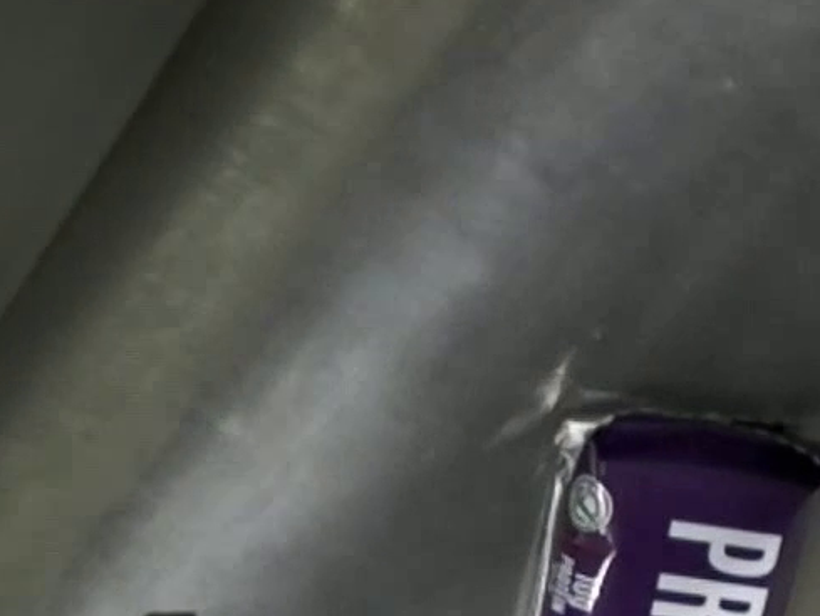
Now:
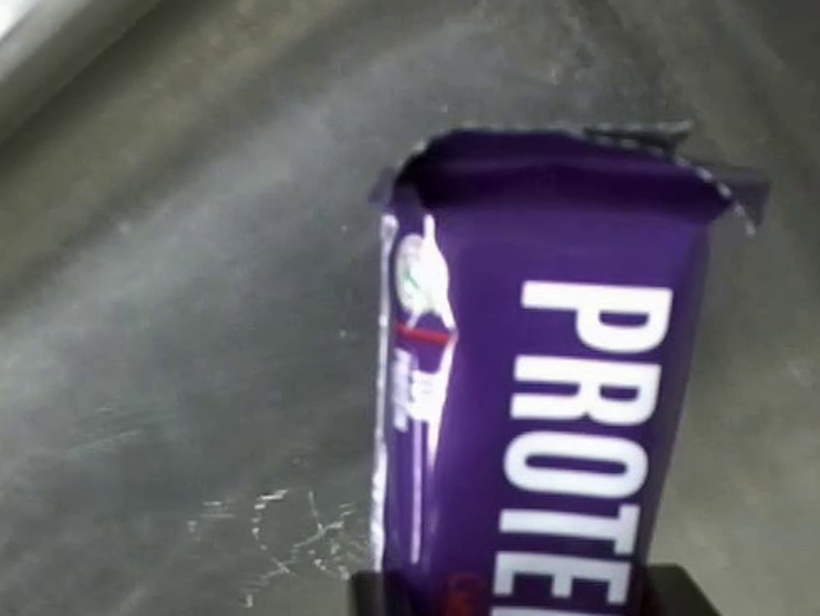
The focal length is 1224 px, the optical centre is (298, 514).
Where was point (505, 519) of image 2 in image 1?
moved
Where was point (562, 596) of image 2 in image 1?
moved
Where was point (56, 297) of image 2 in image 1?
[150, 565]
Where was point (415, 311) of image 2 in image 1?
moved
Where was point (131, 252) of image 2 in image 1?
[252, 463]
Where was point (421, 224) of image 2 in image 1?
moved
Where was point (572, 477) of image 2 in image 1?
moved
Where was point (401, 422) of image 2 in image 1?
moved
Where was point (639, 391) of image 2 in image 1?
moved
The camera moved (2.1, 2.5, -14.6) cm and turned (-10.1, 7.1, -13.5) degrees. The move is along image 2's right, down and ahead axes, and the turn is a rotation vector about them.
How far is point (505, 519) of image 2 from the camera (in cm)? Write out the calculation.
Match in image 1: it moved, so can't triangulate
Depth ≈ 14.8 cm
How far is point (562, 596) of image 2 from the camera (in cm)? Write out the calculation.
Match in image 1: it moved, so can't triangulate
Depth ≈ 15.3 cm
